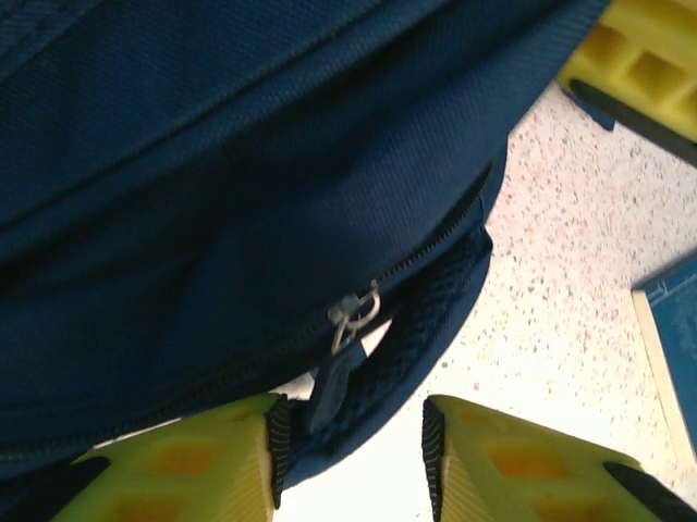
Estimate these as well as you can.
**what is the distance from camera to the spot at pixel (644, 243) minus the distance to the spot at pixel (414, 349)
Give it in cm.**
15.8

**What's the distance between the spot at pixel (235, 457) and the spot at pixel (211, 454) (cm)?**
0.5

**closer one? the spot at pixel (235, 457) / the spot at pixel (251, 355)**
spot at pixel (235, 457)

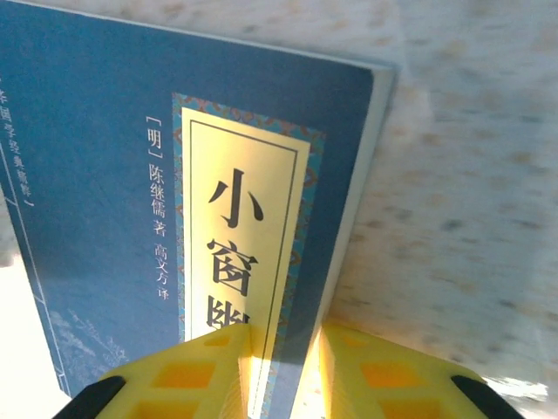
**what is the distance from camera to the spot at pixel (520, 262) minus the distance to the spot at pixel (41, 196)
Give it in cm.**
-4.9

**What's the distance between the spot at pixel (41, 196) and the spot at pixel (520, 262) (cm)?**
13.6

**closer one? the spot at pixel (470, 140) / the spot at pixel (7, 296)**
spot at pixel (470, 140)

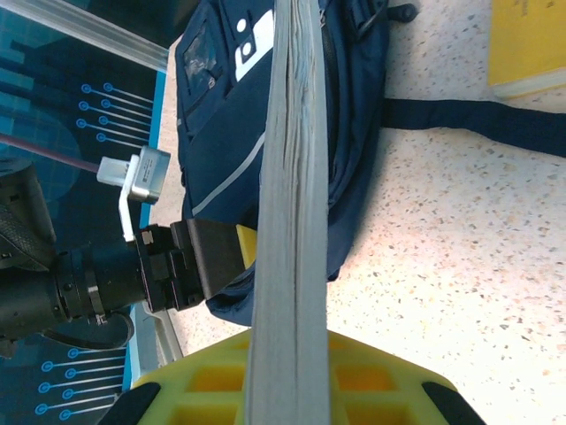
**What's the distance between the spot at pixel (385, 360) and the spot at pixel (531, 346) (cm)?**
18.5

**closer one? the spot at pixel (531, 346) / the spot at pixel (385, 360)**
spot at pixel (385, 360)

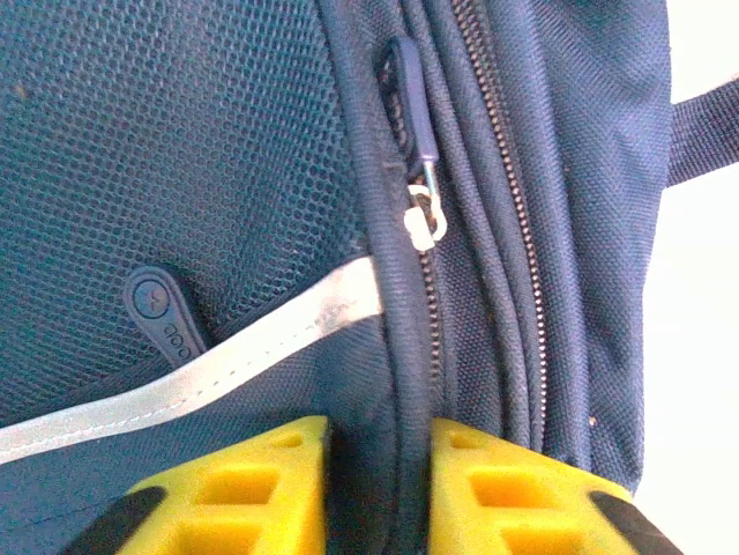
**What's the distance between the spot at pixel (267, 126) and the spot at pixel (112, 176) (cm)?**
3.3

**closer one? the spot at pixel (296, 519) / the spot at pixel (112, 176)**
spot at pixel (296, 519)

